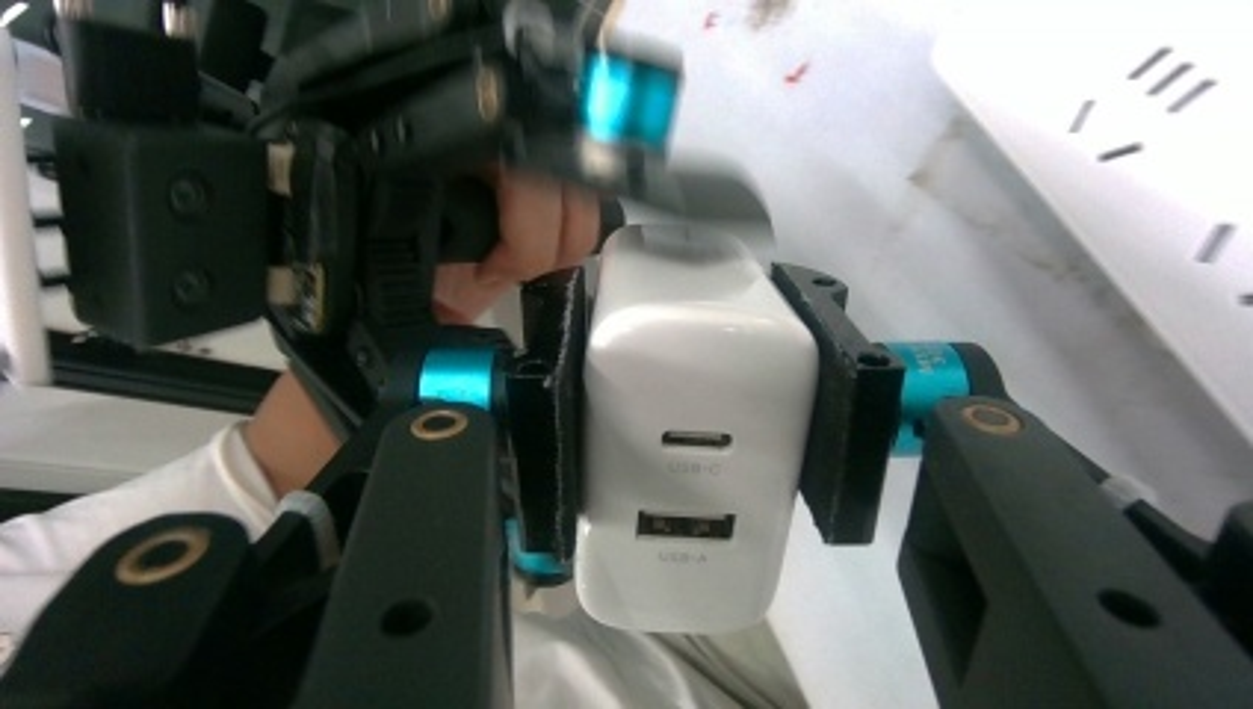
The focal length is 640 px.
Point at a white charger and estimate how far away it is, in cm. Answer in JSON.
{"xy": [701, 350], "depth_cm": 8.9}
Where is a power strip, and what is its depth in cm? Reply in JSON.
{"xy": [1103, 87], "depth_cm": 14.3}
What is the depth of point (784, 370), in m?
0.090
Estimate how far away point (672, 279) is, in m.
0.100
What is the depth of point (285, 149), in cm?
14.3
